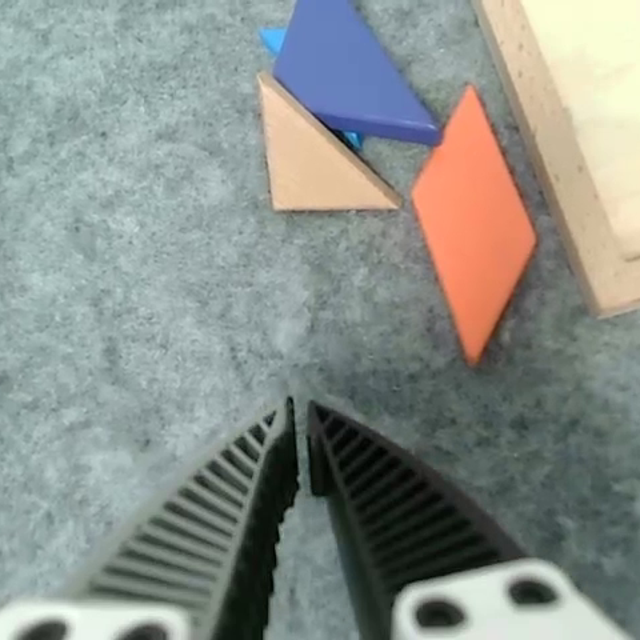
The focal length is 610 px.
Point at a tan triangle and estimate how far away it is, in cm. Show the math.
Location: (312, 166)
Edges: (272, 201), (334, 135)
Span in pixels = √((334 − 272)² + (201 − 135)²) = 91 px
True span ≈ 2.2 cm
Distance from the camera = focal length × true span / span in pixels = 610 × 2.2 / 91 = 14.7 cm
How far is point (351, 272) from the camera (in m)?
0.150
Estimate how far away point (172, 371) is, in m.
0.148
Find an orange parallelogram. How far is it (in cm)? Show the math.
Location: (472, 240)
Edges: (424, 240), (524, 206)
Span in pixels = √((524 − 424)² + (240 − 206)²) = 106 px
True span ≈ 2.4 cm
Distance from the camera = focal length × true span / span in pixels = 610 × 2.4 / 106 = 13.8 cm
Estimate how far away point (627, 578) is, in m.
0.126
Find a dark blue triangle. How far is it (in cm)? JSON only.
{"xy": [347, 68], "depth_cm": 15.6}
